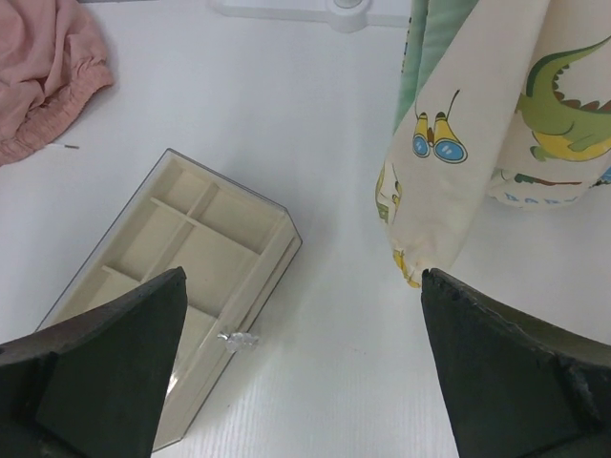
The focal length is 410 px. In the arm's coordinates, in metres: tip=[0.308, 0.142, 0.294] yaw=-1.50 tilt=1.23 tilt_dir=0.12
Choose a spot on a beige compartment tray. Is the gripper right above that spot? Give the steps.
Beige compartment tray: at (194, 223)
Going straight down, the gripper lands at: (344, 341)
Offset right in the picture ≈ -0.127 m
Offset up in the picture ≈ 0.097 m
Picture right, in the arm's axes = (cos(yaw), sin(yaw)) = (cos(-1.50), sin(-1.50)) = (0.071, -0.997)
Picture up, in the arm's axes = (-sin(yaw), cos(yaw)) = (0.997, 0.071)
Move = offset right × picture right + offset up × picture up = -0.127 × (0.071, -0.997) + 0.097 × (0.997, 0.071) = (0.088, 0.134) m
Target = tip + move = (0.308, 0.142) + (0.088, 0.134) = (0.396, 0.276) m
Distance to move = √(0.088² + 0.134²) = 0.160 m
Lined up (within 0.02 m)? 0.160 ≥ 0.02, so no
